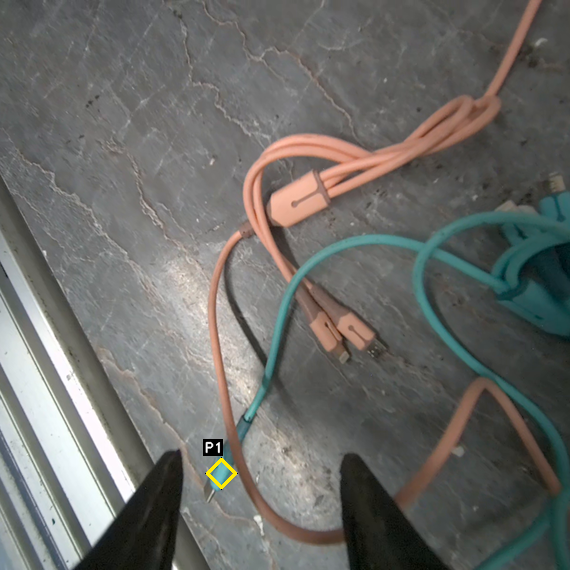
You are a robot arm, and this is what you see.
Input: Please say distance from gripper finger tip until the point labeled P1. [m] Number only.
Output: 0.056
